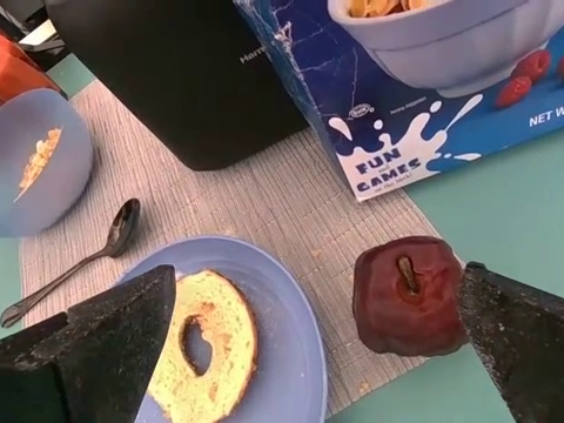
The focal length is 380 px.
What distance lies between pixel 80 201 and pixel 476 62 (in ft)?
1.279

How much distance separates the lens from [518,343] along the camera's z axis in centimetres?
8.1

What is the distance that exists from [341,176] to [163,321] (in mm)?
185

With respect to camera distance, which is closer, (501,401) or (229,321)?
(501,401)

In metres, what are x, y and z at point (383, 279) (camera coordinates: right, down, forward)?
(0.048, 0.032, 0.179)

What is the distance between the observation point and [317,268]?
0.882ft

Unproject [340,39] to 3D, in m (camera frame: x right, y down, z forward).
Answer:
(0.028, -0.082, 0.180)

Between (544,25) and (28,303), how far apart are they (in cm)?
45.8

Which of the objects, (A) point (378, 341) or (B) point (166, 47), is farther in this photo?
(B) point (166, 47)

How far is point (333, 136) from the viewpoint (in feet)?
0.721

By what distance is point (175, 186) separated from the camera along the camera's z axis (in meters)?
0.360

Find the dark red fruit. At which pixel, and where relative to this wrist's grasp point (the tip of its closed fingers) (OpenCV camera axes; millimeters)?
(410,297), offset (50, 20, 64)

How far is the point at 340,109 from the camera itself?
0.207 metres

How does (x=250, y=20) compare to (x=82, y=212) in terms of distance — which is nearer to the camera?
(x=250, y=20)

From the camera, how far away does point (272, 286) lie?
0.855ft

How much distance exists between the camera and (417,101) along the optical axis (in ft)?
0.680

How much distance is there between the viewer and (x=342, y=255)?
26.6 centimetres

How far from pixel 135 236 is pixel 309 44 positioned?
0.816ft
